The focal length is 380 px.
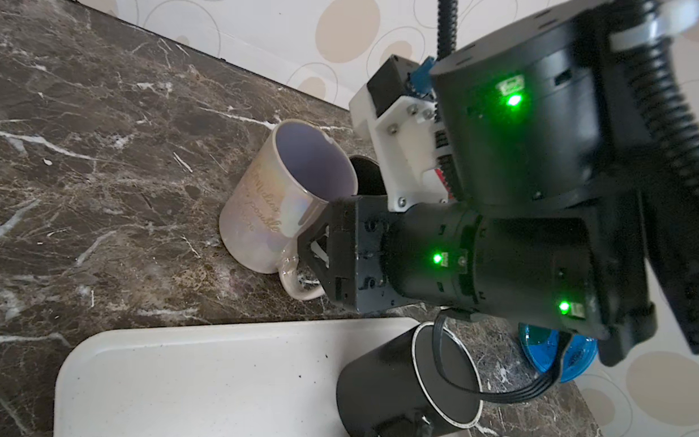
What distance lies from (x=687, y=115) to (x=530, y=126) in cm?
4.1

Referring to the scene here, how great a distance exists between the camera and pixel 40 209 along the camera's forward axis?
0.863 feet

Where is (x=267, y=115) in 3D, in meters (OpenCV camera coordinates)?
(-0.115, -0.131, 0.522)

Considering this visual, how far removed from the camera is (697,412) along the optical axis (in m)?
0.62

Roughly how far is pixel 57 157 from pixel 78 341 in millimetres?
153

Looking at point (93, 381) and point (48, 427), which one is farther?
point (93, 381)

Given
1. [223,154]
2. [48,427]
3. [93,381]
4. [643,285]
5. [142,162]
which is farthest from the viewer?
[223,154]

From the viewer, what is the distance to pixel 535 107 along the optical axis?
0.458 feet

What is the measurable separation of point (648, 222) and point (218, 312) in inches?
11.17

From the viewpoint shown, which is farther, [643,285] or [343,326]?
[343,326]

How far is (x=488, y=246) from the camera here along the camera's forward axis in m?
0.19

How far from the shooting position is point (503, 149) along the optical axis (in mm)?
148

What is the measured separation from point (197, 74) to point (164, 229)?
0.23 metres

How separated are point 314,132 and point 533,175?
9.05 inches

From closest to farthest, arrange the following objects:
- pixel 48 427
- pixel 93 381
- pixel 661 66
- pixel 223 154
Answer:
pixel 661 66, pixel 48 427, pixel 93 381, pixel 223 154

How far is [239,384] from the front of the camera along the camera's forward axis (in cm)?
28.7

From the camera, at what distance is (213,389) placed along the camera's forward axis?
0.27 metres

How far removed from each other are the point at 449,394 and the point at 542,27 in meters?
0.24

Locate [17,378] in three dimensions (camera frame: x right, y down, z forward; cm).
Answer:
(-20.2, 9.1, 20.1)

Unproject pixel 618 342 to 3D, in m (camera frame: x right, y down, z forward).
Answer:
(0.106, 0.047, 0.164)

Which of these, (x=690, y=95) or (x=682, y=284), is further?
(x=690, y=95)

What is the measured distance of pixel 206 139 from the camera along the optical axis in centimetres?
42.0

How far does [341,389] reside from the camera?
1.106 feet
